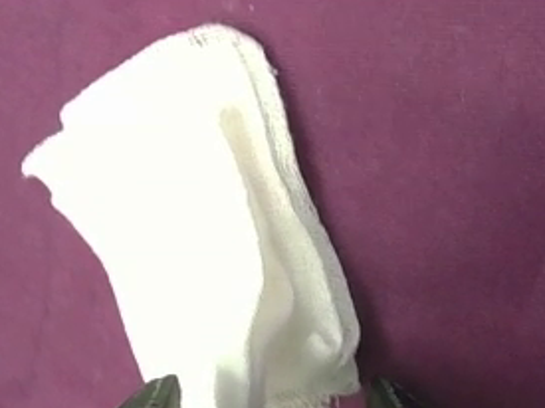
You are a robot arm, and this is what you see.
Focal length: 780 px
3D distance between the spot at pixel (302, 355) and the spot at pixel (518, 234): 4.5 cm.
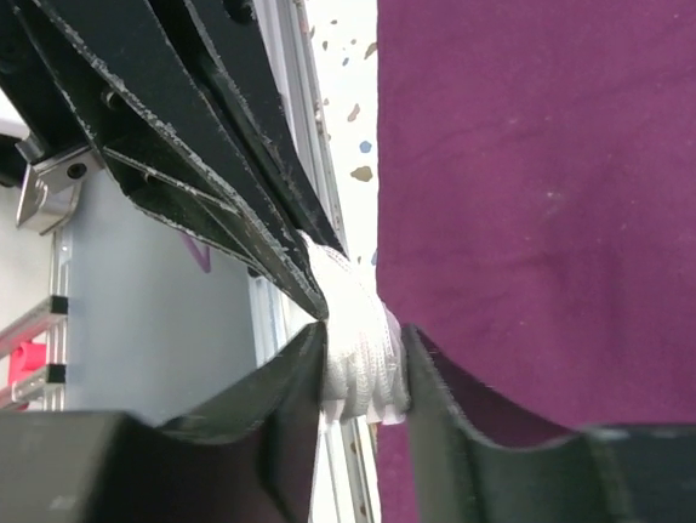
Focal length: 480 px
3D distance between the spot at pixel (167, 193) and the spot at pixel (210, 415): 9.9 cm.
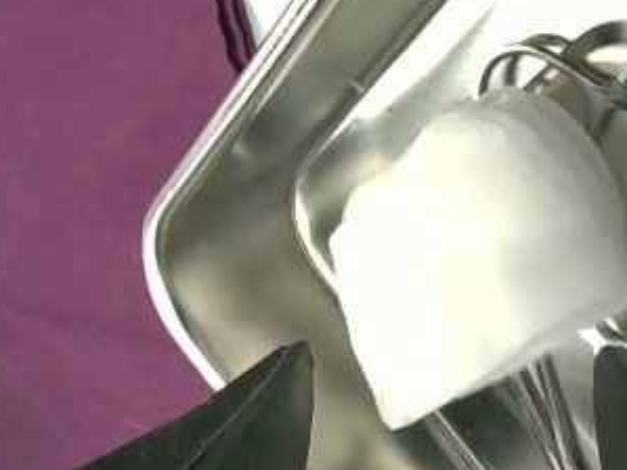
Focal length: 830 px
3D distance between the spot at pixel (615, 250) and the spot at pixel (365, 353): 6.1 cm.
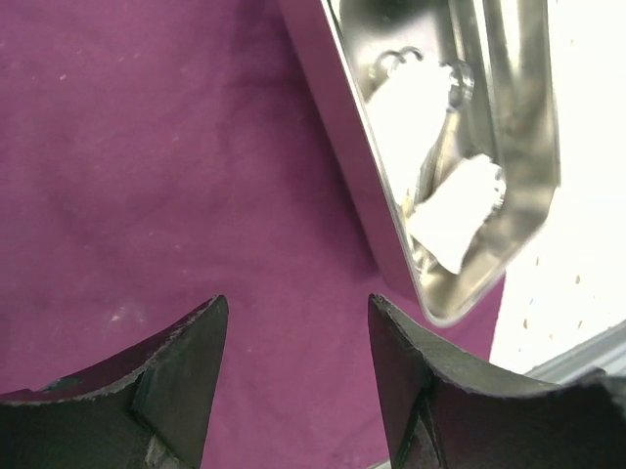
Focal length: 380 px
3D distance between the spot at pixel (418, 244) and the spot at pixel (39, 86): 22.9 cm.
